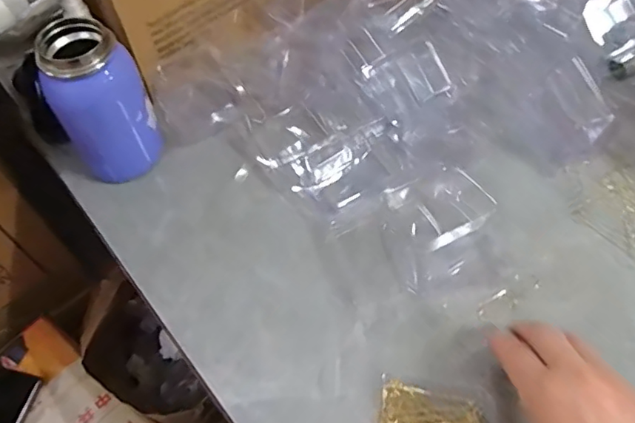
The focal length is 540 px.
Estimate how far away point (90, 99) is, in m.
0.424
